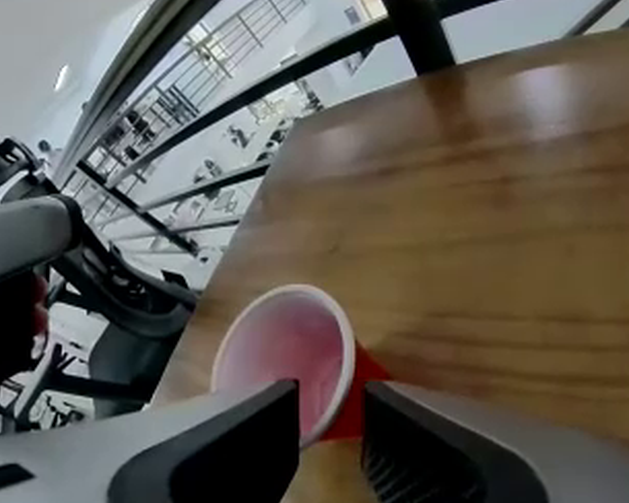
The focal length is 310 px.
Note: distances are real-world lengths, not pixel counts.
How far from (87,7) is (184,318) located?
5.317m

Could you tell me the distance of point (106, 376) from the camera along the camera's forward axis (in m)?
0.953

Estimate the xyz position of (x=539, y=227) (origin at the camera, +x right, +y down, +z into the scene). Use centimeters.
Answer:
(14.7, -1.4, 17.6)

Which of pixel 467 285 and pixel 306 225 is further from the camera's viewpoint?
pixel 306 225

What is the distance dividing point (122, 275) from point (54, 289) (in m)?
0.464

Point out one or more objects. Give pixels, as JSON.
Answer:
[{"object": "cup", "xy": [285, 361]}]

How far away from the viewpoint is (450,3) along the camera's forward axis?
0.313 metres

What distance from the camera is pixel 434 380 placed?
17.1 cm

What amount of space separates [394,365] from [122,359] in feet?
3.464

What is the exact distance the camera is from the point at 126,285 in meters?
0.931

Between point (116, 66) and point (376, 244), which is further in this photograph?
point (116, 66)

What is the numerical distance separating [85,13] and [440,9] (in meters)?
5.609

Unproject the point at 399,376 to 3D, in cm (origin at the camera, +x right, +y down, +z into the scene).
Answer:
(5.2, 7.9, 18.6)

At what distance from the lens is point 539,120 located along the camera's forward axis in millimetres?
214

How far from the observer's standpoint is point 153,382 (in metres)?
0.834

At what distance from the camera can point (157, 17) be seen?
1.409 ft

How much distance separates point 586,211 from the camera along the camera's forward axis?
0.525 ft

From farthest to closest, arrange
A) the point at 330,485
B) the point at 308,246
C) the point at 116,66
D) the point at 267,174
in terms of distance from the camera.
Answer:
the point at 116,66 > the point at 267,174 > the point at 308,246 > the point at 330,485
